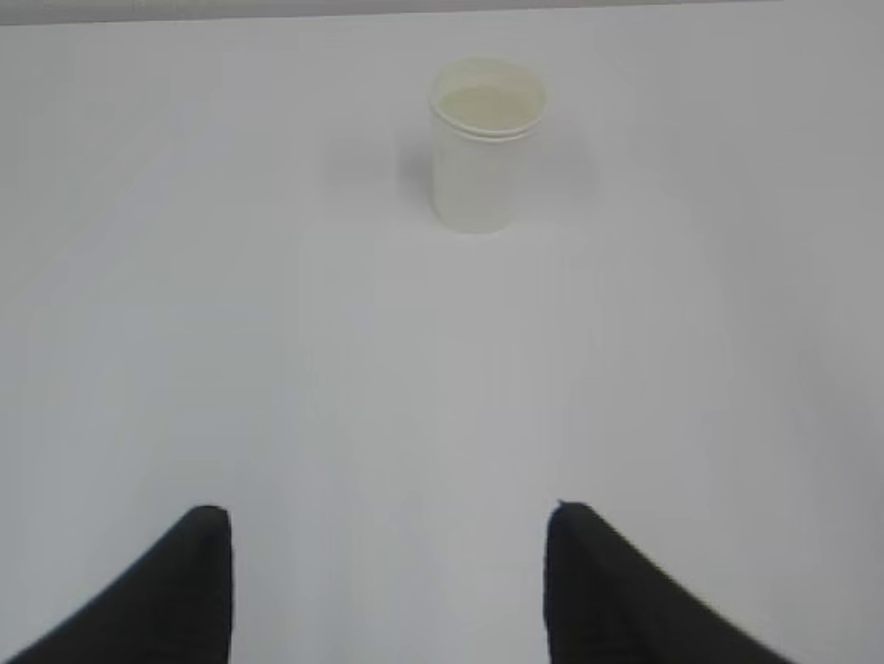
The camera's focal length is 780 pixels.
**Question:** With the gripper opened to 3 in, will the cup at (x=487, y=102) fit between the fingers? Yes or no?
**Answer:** yes

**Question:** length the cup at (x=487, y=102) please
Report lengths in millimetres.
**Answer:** 103 mm

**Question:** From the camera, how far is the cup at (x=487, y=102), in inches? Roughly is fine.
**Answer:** 19 in

